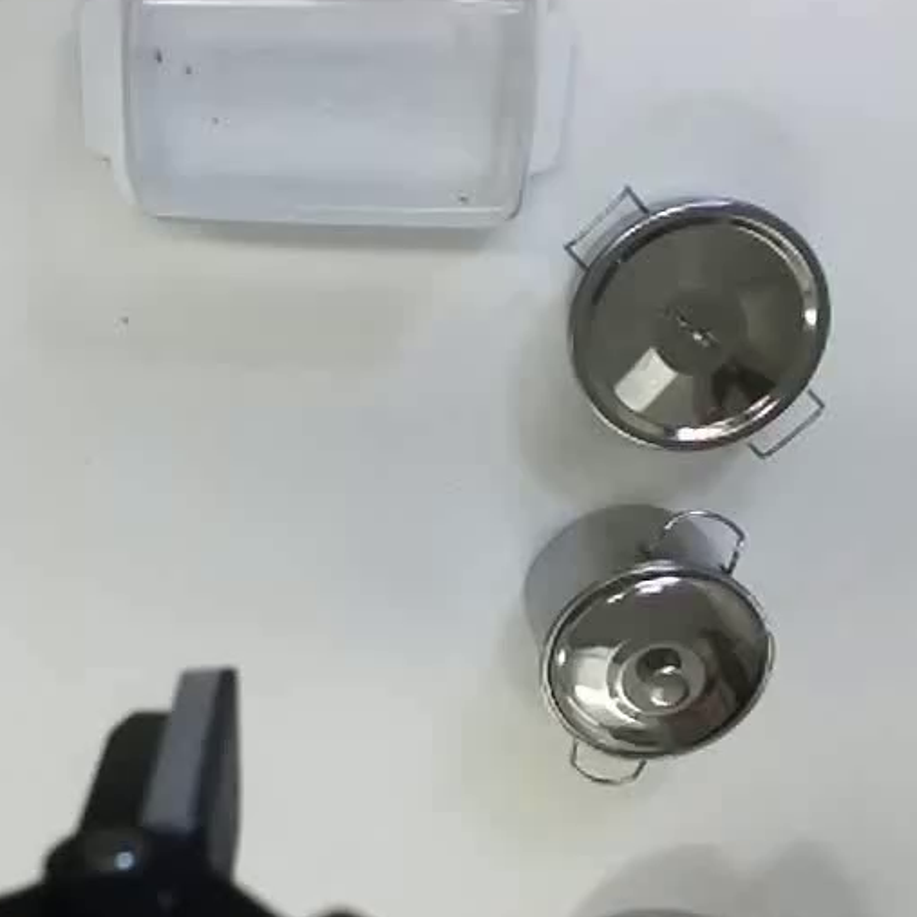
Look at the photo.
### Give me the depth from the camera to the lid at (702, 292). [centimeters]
50.7 centimeters.

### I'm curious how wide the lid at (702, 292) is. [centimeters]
9.6 centimeters.

